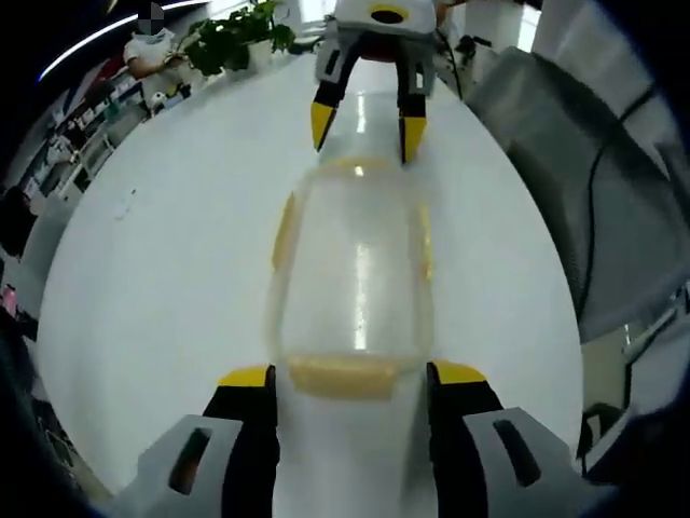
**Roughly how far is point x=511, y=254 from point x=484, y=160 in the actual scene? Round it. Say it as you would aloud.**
Fourteen centimetres.

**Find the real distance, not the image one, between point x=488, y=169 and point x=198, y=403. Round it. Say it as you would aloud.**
Thirty-six centimetres.

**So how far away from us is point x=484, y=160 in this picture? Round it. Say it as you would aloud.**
Twenty-three centimetres.

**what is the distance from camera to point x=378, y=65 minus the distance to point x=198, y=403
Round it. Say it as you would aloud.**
Thirty-three centimetres.

